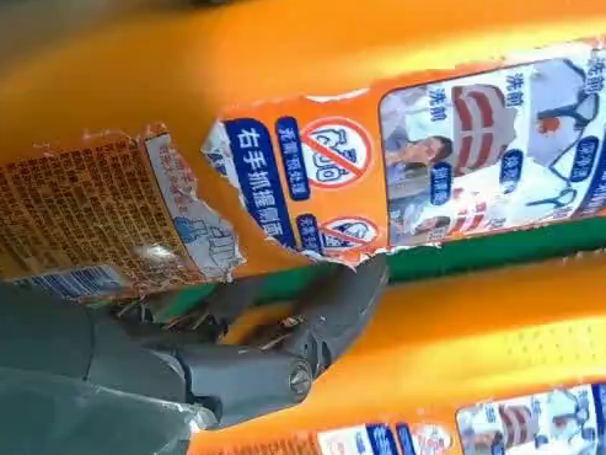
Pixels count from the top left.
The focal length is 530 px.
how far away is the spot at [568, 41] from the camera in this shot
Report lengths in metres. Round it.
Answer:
0.10 m
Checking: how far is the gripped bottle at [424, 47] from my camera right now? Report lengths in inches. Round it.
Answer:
4 in
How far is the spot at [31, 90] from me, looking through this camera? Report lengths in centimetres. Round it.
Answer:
10 cm
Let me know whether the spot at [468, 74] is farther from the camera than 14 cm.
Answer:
Nope
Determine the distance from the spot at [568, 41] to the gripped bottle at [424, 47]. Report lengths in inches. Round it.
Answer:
1 in
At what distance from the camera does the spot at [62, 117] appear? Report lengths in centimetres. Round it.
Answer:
10 cm
